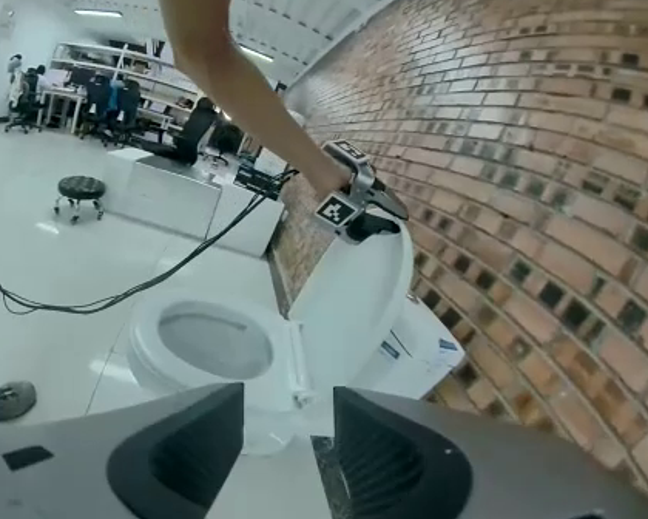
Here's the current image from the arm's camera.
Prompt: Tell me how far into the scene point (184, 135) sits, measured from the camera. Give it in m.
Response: 2.14

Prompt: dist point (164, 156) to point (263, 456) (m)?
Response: 2.55

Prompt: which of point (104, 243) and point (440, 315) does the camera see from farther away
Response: point (104, 243)

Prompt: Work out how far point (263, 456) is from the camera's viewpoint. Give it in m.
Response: 0.59

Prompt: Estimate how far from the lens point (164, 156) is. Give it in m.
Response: 1.89

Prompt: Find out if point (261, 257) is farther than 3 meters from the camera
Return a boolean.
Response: false

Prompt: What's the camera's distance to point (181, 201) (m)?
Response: 1.49

